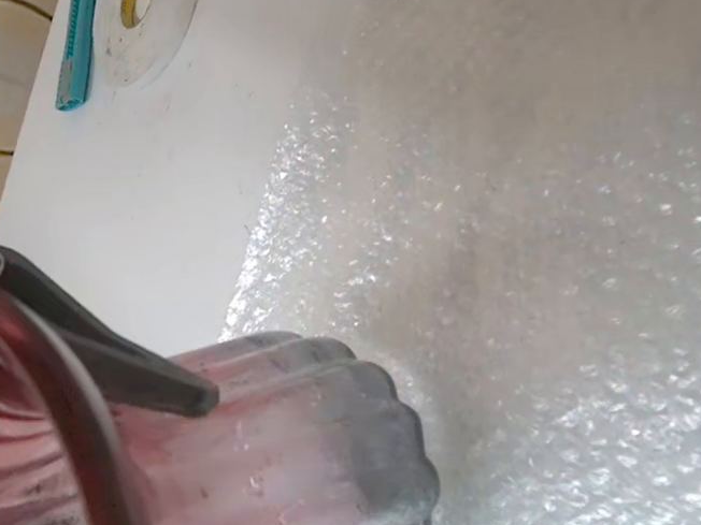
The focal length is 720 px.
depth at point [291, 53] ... 38.0 cm
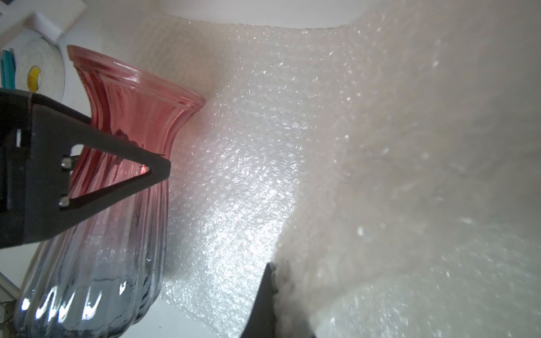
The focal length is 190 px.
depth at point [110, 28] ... 25.6 cm
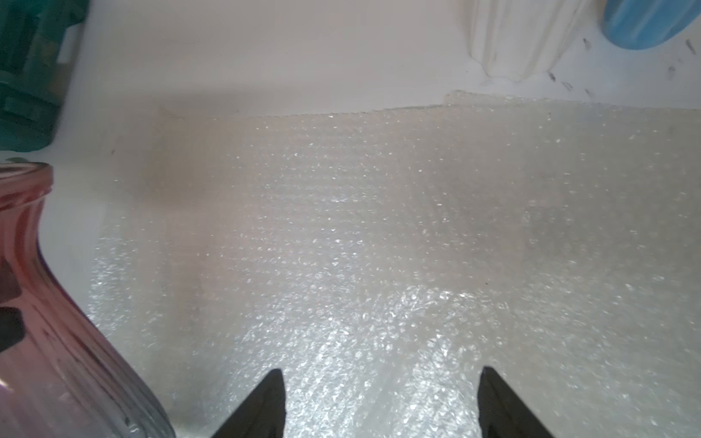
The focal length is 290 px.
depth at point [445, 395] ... 20.8 cm
